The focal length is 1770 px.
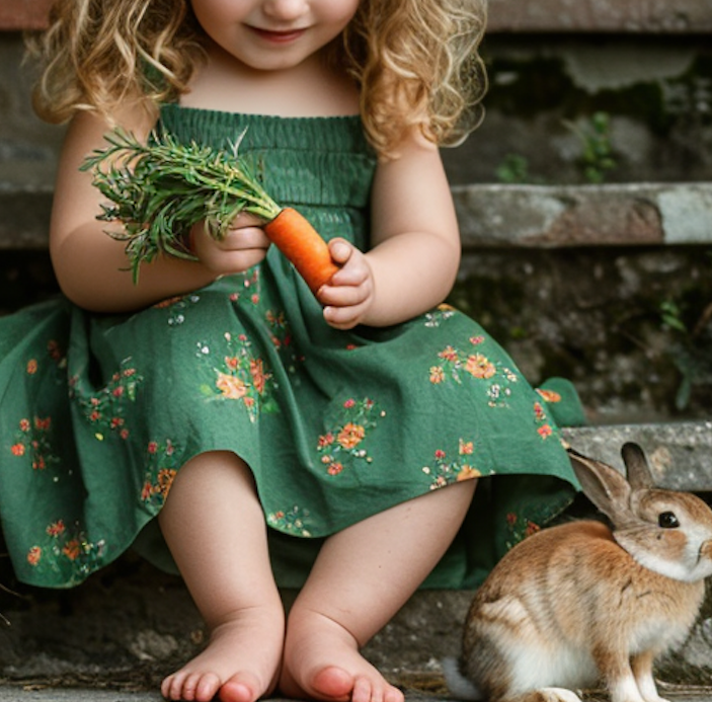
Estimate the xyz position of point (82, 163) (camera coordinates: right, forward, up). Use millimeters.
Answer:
(-407, 2612, 279)

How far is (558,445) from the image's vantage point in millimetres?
2452

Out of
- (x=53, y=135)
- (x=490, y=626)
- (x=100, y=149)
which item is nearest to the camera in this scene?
(x=490, y=626)

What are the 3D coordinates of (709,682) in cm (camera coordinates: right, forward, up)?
(49, 246, -46)

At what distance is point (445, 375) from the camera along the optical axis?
8.16 feet

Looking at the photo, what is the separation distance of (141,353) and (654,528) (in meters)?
0.76

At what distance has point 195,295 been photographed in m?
2.56

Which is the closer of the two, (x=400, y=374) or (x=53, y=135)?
(x=400, y=374)

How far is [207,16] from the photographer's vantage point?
264cm

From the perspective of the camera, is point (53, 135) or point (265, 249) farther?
point (53, 135)

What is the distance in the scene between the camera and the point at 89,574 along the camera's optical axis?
2420 millimetres

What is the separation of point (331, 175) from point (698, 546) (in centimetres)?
90

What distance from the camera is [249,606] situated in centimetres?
231

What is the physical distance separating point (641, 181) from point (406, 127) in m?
0.66

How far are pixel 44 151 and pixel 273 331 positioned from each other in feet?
3.12

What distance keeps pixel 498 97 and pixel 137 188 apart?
1.15 m

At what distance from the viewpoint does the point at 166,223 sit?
233 centimetres

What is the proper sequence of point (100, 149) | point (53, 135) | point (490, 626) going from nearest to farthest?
point (490, 626), point (100, 149), point (53, 135)

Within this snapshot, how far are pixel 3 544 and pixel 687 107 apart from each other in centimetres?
153

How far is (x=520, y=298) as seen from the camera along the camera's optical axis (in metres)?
2.97

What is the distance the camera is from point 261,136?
2.76m

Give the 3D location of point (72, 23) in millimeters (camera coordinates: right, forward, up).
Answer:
(-450, 2780, 519)
